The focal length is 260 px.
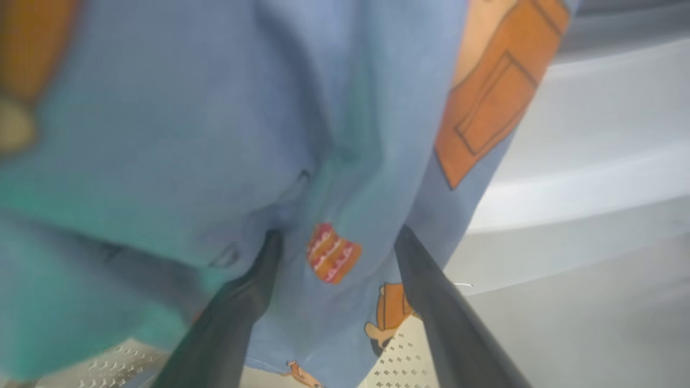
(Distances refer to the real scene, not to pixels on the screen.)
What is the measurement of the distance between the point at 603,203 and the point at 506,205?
54 mm

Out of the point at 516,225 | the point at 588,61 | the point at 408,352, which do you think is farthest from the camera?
the point at 408,352

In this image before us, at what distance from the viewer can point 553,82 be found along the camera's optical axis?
9.8 centimetres

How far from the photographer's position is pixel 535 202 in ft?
0.465

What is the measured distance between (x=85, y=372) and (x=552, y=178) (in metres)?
0.325

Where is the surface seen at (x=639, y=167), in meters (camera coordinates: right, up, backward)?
(0.147, 0.020, -0.124)

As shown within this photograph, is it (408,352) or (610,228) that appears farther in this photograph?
(408,352)

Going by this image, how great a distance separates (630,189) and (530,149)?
0.219 ft

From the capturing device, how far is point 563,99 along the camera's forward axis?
104 millimetres

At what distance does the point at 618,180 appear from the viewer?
13.0cm

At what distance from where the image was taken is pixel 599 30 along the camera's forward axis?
78 mm

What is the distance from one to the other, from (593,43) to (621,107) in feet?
0.150

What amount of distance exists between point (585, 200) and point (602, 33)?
92mm

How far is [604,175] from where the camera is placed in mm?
130

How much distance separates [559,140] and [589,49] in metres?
0.046

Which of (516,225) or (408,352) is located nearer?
(516,225)

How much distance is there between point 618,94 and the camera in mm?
102

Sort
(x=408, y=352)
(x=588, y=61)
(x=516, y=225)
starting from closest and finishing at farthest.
(x=588, y=61), (x=516, y=225), (x=408, y=352)

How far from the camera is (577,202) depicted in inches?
5.47

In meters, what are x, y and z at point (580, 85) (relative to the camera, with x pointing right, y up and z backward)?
(0.093, 0.048, -0.099)

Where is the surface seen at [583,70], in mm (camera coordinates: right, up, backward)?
(89, 51, -94)

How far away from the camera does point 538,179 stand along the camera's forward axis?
136 mm
